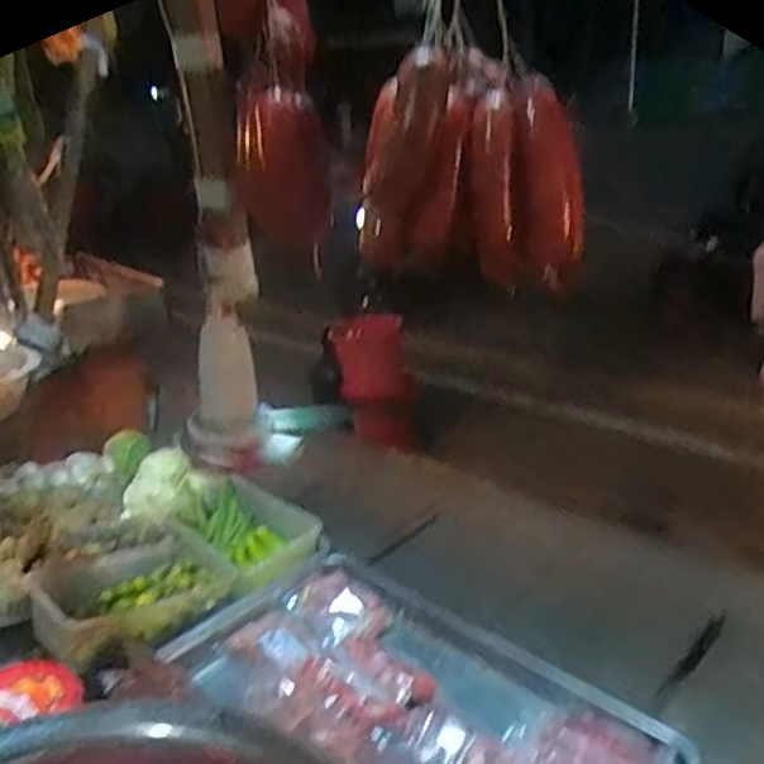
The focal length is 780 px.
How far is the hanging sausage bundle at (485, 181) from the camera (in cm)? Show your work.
Opposite edges: (482, 51), (482, 273)
Real size ≈ 13.2 cm
Size in pixels = 273 − 51 = 222 px
Distance from the camera = focal length × real size ÷ size in pixels = 780 × 13.2 ÷ 222 = 46.4 cm
